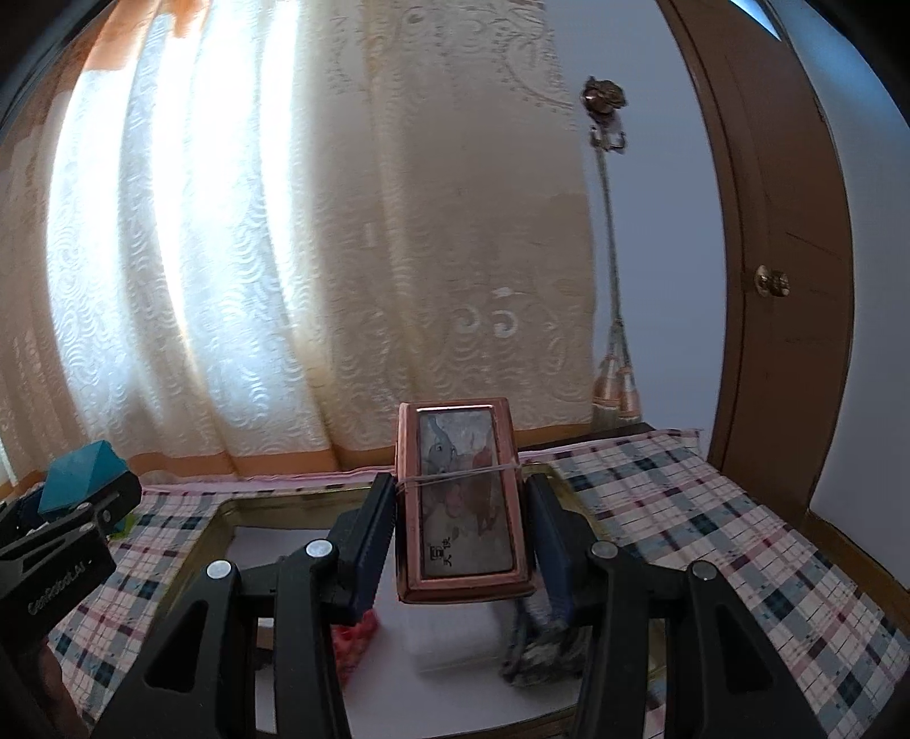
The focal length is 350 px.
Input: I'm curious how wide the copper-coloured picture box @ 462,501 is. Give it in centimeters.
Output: Around 3.8 centimeters
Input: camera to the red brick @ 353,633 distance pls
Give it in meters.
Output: Around 0.160 meters
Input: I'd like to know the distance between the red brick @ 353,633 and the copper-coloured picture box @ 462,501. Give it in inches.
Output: Around 5.2 inches
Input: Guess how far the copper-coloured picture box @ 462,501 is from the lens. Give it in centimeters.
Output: Around 10.7 centimeters
